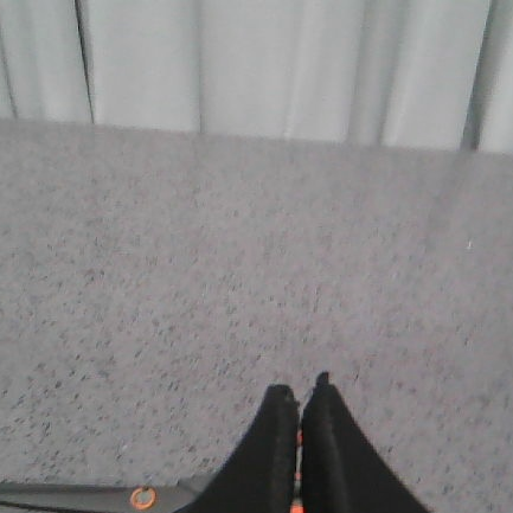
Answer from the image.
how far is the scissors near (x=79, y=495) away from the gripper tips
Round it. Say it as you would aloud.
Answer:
nineteen centimetres
